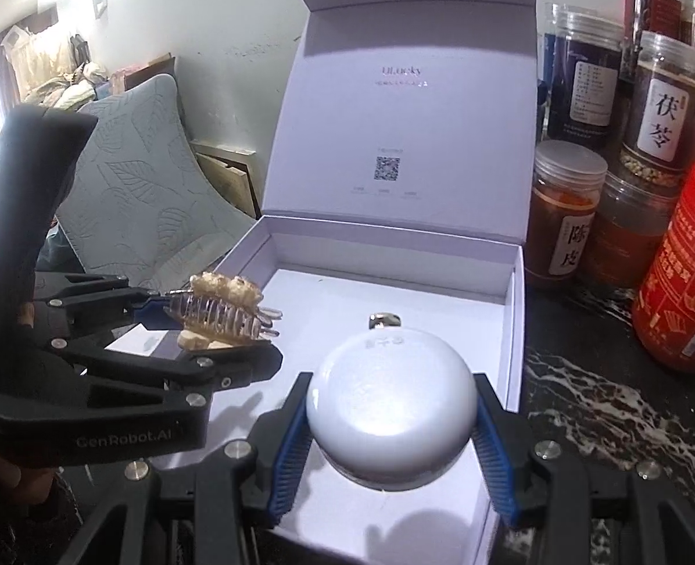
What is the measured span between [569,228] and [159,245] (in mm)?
839

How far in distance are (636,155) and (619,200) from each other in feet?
0.133

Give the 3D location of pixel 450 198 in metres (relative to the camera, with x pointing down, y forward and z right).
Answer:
(-0.063, 0.252, 0.075)

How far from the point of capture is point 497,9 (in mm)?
226

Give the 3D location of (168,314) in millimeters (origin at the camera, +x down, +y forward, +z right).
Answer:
(17, 176, -97)

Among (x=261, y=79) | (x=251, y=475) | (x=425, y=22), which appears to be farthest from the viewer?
(x=261, y=79)

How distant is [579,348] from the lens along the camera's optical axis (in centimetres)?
22.9

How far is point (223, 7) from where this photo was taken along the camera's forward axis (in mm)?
595

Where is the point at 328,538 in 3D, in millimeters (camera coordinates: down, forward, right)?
(146, 167, -16)

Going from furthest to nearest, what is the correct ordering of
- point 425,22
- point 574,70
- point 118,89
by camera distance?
point 118,89 > point 425,22 > point 574,70

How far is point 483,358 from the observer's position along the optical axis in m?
0.237

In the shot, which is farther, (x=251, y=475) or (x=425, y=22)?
(x=425, y=22)

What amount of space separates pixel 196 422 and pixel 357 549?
128 millimetres

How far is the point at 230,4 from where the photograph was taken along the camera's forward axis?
57.9 cm

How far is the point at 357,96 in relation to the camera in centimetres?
27.6

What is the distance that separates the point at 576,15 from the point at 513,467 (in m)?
0.301

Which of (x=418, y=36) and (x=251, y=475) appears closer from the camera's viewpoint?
(x=251, y=475)

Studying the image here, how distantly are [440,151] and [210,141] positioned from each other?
0.937 meters

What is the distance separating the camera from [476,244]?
0.251 m

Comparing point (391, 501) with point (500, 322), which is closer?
point (391, 501)

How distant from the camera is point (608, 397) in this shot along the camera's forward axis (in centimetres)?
19.4

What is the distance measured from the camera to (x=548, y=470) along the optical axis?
63 mm

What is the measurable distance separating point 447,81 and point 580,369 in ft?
0.811
